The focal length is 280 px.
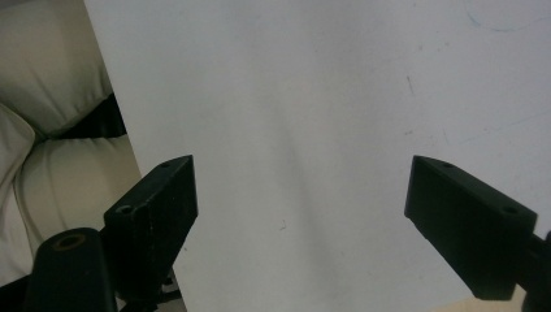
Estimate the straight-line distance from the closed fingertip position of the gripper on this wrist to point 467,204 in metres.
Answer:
0.057

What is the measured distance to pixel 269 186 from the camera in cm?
23.0

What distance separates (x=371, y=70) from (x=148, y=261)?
0.709 feet

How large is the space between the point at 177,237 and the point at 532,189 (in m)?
0.272

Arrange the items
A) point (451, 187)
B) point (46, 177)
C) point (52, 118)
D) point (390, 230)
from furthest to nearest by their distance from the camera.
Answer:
point (52, 118), point (46, 177), point (390, 230), point (451, 187)

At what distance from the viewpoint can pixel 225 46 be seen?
9.23 inches

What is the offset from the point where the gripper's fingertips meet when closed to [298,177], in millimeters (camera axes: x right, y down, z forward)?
(10, 11, 117)

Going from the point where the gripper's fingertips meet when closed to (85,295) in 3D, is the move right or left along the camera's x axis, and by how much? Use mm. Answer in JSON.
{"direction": "left", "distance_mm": 42}

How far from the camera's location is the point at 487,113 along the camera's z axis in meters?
0.226

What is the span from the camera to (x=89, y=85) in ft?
1.326

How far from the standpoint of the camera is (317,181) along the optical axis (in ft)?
0.752

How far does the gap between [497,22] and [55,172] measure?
0.500 metres

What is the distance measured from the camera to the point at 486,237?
69 mm

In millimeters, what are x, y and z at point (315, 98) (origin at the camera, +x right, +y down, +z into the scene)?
(33, -47, 231)

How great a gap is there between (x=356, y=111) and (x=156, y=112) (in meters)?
0.165

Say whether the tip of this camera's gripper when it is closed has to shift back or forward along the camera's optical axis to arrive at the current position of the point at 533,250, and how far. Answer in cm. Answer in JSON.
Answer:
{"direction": "back", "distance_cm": 4.9}

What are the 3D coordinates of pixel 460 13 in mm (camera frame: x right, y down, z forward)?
(151, -116, 229)

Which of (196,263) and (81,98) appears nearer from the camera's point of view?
(196,263)

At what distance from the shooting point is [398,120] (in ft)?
0.749

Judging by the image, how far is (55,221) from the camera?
0.346 meters

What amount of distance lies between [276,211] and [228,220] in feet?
0.131

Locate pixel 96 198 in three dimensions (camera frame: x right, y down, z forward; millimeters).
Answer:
(-226, 54, 357)

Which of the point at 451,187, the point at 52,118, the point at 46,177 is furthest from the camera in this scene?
the point at 52,118

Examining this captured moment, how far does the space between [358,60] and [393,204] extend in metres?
0.121

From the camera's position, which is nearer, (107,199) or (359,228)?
(359,228)

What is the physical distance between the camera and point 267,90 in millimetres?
232
